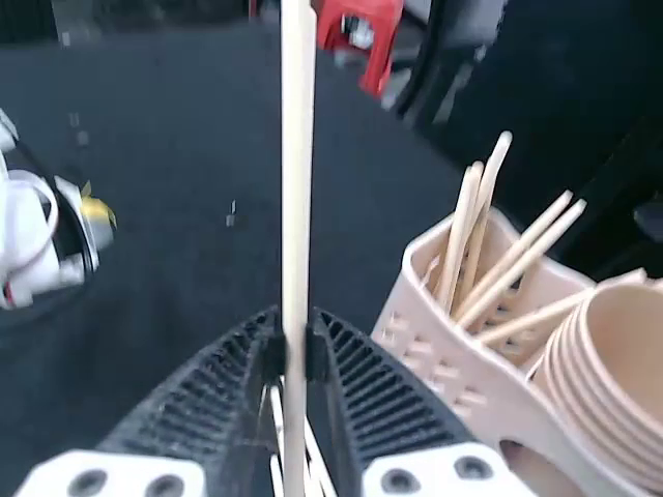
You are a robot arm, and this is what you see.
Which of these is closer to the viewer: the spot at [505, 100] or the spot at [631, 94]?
the spot at [631, 94]
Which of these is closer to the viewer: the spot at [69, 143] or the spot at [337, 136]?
the spot at [69, 143]
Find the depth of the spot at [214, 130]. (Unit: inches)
~18.4 inches
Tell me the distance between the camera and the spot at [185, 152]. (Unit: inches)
~17.3 inches
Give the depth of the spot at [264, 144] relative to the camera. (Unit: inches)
~18.6 inches
